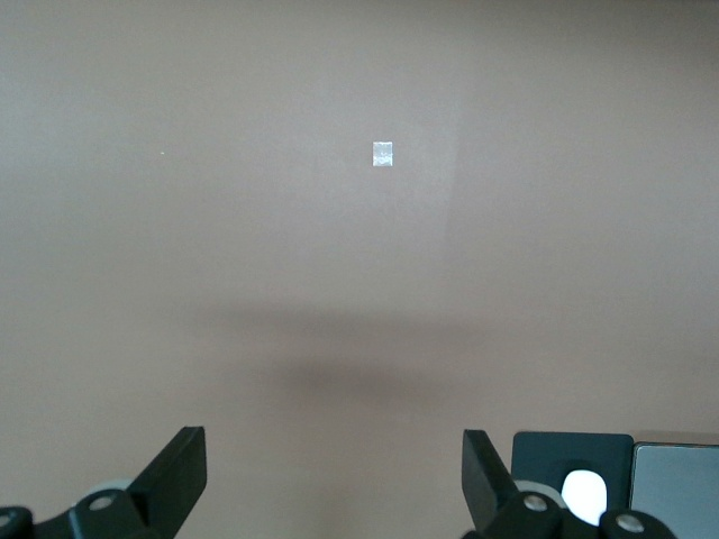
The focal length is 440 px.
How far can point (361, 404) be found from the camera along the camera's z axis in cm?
58.6

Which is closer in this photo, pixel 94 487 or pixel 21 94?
pixel 21 94

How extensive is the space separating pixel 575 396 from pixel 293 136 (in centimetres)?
50.3

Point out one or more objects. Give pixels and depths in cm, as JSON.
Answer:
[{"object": "mouse", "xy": [581, 491], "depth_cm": 57.6}]

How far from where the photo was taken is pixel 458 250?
560 mm

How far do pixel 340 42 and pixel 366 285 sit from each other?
0.996 ft

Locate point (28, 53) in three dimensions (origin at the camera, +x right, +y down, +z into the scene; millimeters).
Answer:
(-416, -275, 539)

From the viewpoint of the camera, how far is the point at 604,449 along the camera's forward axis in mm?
582

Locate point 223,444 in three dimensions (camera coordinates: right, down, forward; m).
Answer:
(-0.193, 0.234, 0.596)

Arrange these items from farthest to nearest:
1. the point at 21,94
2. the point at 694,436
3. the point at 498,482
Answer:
1. the point at 694,436
2. the point at 21,94
3. the point at 498,482

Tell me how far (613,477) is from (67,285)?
77.8 cm

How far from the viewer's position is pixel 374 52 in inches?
20.91

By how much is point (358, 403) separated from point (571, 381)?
11.22 inches

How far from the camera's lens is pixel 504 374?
1.895ft

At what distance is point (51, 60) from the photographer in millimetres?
539

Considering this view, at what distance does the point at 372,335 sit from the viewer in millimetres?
575

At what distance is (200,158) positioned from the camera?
551mm

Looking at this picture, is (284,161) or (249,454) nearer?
(284,161)
